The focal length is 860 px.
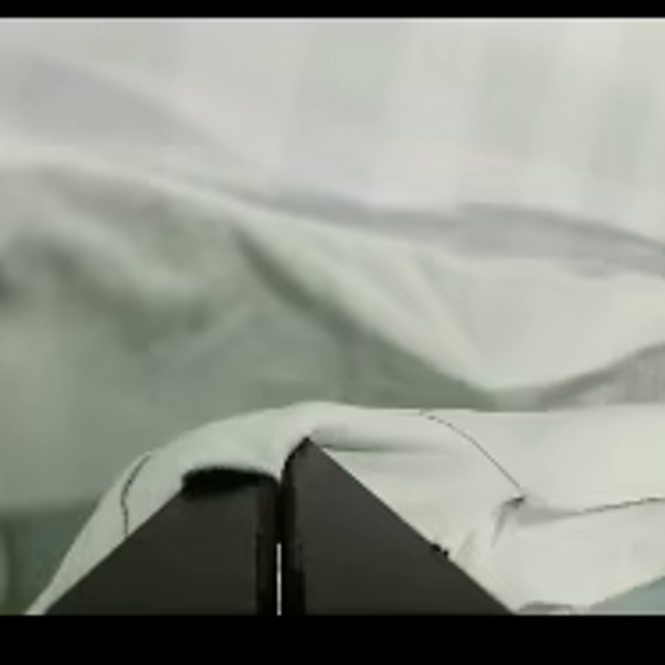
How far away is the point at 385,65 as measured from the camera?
0.272 metres

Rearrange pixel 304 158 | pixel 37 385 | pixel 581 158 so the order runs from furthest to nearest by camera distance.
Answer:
pixel 581 158
pixel 304 158
pixel 37 385

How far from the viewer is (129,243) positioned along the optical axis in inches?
8.98

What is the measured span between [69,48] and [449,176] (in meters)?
0.145

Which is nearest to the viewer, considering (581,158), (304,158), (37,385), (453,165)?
(37,385)

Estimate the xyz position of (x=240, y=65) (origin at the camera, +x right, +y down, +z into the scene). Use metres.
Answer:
(-0.026, -0.074, 0.237)

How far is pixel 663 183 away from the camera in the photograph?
1.307ft

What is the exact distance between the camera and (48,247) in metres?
0.213

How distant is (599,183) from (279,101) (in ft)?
0.569

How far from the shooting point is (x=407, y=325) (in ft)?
1.020

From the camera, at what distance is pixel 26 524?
22.8cm

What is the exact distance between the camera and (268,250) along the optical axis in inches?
10.21

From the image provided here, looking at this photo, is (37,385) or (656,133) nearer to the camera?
(37,385)

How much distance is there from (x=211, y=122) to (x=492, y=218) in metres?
0.131

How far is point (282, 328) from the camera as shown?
0.272 m

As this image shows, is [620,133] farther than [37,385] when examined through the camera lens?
Yes

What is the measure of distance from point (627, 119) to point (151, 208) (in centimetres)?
22.9

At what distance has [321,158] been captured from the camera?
0.866ft

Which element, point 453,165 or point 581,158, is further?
point 581,158

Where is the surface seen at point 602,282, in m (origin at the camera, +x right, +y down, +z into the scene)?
(0.121, -0.022, 0.388)

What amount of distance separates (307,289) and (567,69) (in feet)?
0.472

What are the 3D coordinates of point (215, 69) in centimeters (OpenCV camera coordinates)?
(-3.2, -7.2, 23.2)
